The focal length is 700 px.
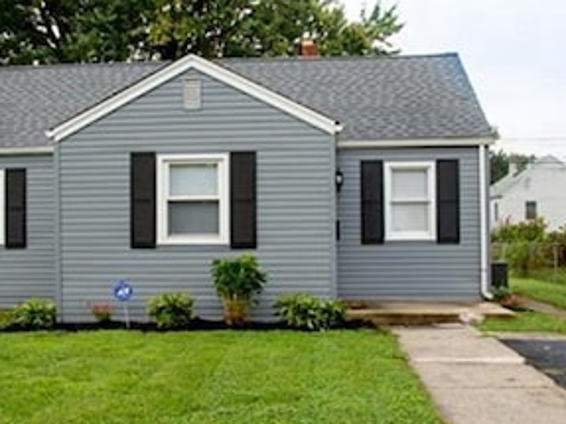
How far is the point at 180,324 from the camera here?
8980mm

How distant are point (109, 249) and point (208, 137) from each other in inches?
79.9

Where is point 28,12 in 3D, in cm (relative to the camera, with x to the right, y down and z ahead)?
(-773, -603, 2081)

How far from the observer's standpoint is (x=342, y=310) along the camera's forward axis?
891 cm

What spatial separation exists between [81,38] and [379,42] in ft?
29.2

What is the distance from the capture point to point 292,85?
12578mm

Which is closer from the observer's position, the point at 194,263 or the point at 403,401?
the point at 403,401

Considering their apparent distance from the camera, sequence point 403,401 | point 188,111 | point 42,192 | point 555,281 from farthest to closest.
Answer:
1. point 555,281
2. point 42,192
3. point 188,111
4. point 403,401

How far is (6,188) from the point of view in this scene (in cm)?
1104

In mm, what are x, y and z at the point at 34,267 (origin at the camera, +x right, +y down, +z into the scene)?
(-4018, 891, 10990)

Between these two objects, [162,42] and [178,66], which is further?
[162,42]

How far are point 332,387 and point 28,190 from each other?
7.32 metres

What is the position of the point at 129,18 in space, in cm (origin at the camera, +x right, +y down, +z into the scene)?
(-465, -580, 2092)

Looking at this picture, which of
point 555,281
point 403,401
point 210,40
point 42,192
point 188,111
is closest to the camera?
point 403,401

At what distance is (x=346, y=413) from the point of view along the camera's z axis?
4.72 m

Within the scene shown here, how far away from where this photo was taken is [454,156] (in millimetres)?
10808

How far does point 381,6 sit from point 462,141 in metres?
12.4

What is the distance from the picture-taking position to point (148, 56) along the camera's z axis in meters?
21.3

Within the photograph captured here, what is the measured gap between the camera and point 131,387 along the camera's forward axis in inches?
216

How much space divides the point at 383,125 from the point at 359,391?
6.39 meters

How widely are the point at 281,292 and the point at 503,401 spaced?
14.1 feet

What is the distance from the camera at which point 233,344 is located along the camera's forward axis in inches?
301

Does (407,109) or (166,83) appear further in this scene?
(407,109)
